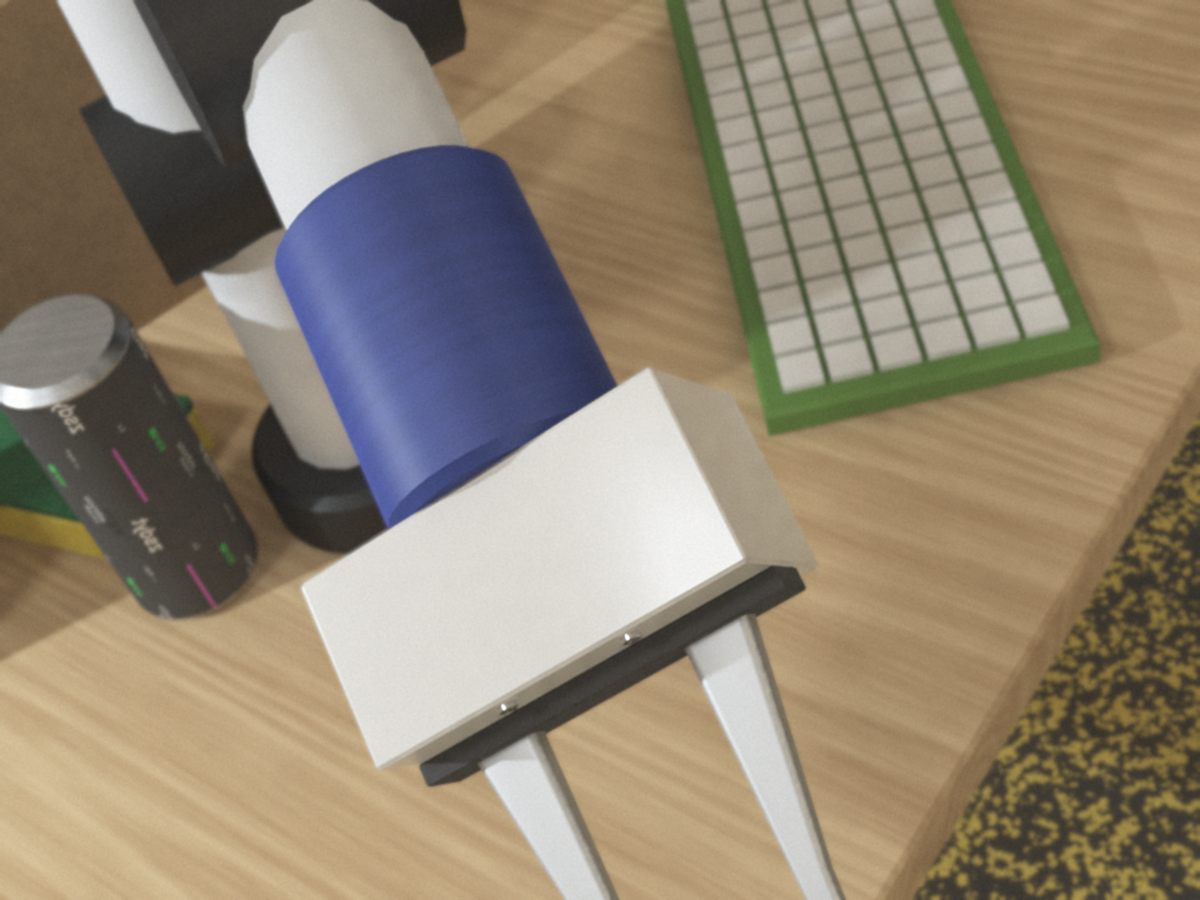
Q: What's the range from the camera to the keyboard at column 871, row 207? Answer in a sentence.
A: Seen from the camera, the keyboard at column 871, row 207 lies at a depth of 73.1 cm.
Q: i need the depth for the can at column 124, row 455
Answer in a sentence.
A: The depth of the can at column 124, row 455 is 60.9 cm.
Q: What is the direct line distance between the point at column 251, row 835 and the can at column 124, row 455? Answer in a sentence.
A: Going straight from the point at column 251, row 835 to the can at column 124, row 455 covers 14.1 cm.
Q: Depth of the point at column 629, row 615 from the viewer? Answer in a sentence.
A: As far as I can tell, the point at column 629, row 615 is 37.1 cm from the camera.
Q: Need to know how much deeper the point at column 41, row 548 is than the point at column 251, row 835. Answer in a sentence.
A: Measured from the camera, the point at column 41, row 548 sits behind the point at column 251, row 835 by 11.3 cm.
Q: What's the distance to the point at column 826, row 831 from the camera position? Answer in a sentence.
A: Seen from the camera, the point at column 826, row 831 lies at a depth of 56.5 cm.
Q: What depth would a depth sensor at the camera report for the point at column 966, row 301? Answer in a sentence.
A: In this image, the depth of the point at column 966, row 301 is roughly 68.1 cm.
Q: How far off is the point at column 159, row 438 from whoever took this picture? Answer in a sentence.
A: In this image, the depth of the point at column 159, row 438 is roughly 61.8 cm.
